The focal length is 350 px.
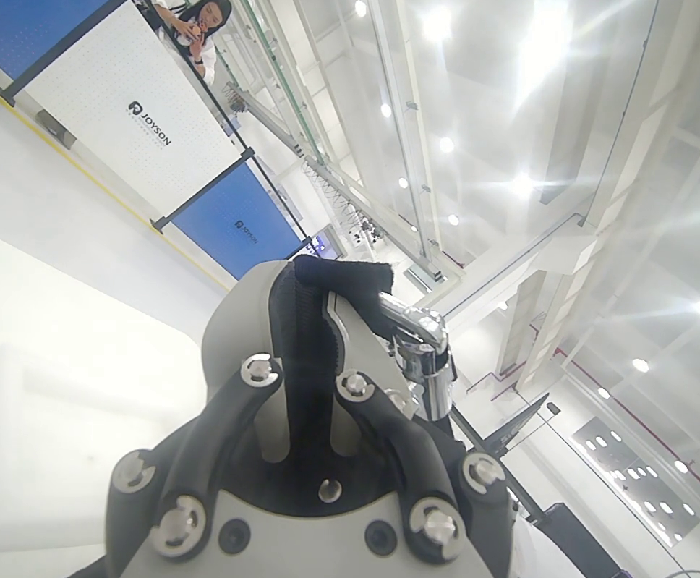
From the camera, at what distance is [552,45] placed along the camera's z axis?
318.3 centimetres

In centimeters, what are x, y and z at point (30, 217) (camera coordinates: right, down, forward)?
(-160.6, -36.7, 153.4)

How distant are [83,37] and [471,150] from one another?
14.198 ft

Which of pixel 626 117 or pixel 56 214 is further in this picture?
pixel 626 117

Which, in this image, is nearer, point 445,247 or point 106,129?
point 106,129

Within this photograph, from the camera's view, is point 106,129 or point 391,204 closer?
point 106,129

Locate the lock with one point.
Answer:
(421, 350)

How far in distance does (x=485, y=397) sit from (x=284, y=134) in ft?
21.174

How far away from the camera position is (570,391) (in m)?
7.037

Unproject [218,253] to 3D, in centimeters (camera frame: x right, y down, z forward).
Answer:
(-133.2, -36.1, 339.6)

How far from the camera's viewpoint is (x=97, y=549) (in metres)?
0.269

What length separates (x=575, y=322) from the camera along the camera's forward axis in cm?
595.8

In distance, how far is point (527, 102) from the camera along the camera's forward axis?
3748 mm

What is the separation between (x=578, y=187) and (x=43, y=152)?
5.026 meters

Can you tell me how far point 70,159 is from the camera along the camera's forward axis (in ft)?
7.752

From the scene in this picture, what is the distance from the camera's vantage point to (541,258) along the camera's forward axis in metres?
4.390

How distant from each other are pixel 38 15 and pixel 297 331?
305.7 cm

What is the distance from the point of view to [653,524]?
542.5 centimetres
